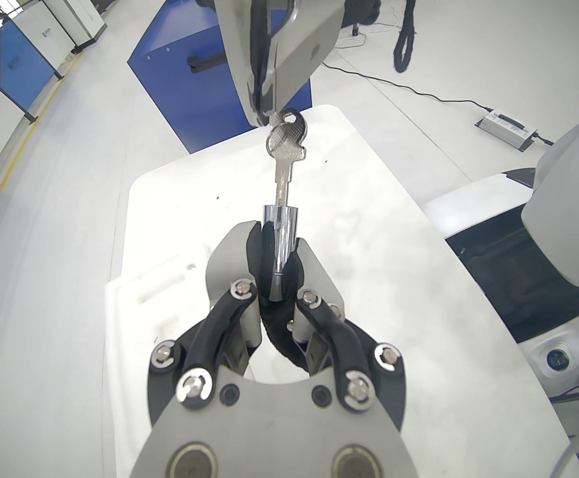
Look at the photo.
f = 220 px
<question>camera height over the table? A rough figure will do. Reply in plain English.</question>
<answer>The camera is at 349 mm.</answer>
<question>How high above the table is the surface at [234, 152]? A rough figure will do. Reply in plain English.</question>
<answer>Its height is 0 mm.</answer>
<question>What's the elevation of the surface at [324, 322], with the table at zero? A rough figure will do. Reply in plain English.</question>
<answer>It's 263 mm up.</answer>
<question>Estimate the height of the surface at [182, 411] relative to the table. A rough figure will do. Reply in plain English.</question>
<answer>It's 287 mm up.</answer>
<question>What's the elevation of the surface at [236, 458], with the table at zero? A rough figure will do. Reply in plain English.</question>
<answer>Its height is 286 mm.</answer>
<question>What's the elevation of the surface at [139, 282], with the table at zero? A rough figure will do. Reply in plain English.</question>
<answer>Its height is 28 mm.</answer>
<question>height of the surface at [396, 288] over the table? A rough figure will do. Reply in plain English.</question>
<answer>It's 0 mm up.</answer>
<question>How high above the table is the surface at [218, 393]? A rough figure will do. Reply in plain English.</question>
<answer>Its height is 282 mm.</answer>
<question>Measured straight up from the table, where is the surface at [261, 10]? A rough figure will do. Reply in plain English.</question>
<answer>Its height is 329 mm.</answer>
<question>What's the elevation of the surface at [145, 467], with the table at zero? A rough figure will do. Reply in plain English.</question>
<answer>It's 291 mm up.</answer>
